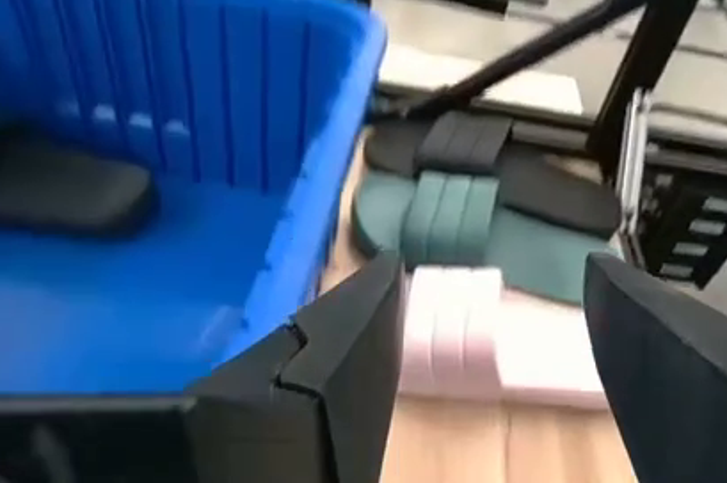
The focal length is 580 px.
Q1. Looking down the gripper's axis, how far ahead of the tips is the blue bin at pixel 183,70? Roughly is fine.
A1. It's 14 inches.

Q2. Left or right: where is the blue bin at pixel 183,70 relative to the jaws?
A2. Easy: left.

